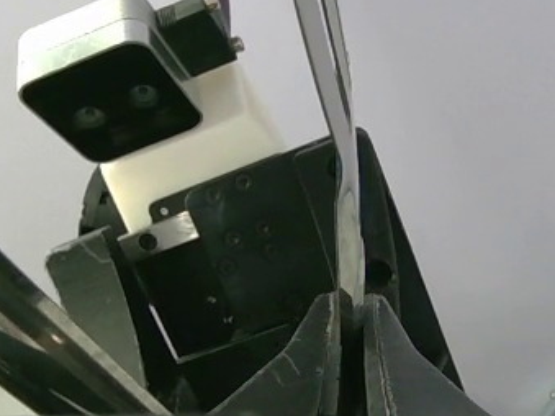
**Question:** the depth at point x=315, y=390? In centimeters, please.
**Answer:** 8.9 cm

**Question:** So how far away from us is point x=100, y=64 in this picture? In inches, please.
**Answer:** 6.8 in

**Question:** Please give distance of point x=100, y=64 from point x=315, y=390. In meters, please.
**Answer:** 0.116 m

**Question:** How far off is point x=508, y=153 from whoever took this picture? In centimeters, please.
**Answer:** 62.5 cm

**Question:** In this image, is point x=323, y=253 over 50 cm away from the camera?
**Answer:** No

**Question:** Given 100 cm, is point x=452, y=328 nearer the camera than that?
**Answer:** Yes

